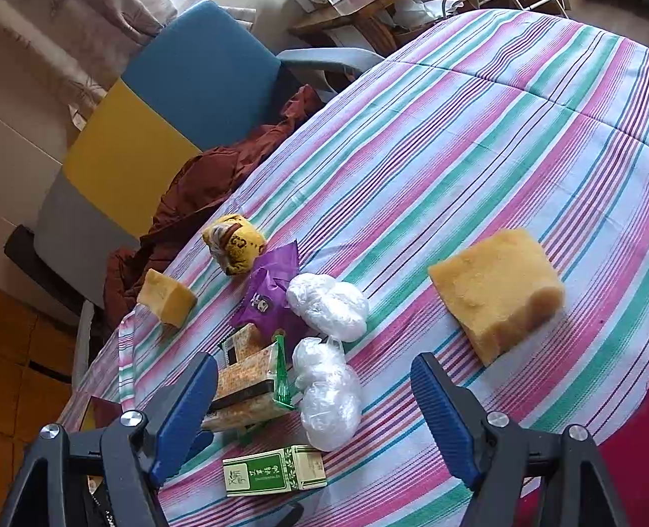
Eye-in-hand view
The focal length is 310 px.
The depth of the rust-red cloth @ (219,171) is 55 cm.
The point at (512,46) and the rust-red cloth @ (219,171) sit about 54 cm from each other.
The bags @ (328,307) has a depth from the camera of 21 cm.
Between the point at (229,245) and the point at (116,177), the one closer to the camera is the point at (229,245).
In camera coordinates, the point at (531,50) has a depth of 25 cm.
